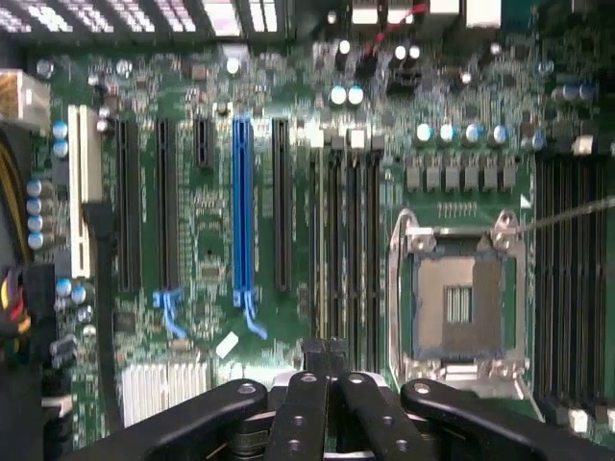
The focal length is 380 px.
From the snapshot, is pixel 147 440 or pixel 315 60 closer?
pixel 147 440

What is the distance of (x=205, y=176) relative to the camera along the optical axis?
20.4cm

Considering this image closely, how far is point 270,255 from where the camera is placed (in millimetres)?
205

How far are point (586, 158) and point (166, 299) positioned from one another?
23.1 centimetres

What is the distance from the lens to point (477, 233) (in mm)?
203

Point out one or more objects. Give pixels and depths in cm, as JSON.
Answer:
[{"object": "empty silver processor socket", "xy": [459, 297], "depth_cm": 20.6}, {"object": "green motherboard", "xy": [211, 230], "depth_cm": 20.4}]

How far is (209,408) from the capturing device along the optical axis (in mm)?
90

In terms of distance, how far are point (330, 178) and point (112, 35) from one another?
0.437 ft

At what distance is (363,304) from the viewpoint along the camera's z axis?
0.205 meters

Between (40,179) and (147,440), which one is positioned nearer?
(147,440)

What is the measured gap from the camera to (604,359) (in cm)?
20.8

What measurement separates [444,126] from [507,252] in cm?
7.7

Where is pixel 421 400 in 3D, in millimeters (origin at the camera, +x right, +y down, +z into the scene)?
(30, 42, 97)

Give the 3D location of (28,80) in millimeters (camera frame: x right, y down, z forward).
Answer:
(-136, -76, 183)

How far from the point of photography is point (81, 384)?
20.5 cm

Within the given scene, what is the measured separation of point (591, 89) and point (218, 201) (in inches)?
8.19

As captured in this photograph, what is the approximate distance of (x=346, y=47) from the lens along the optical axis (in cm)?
19.2
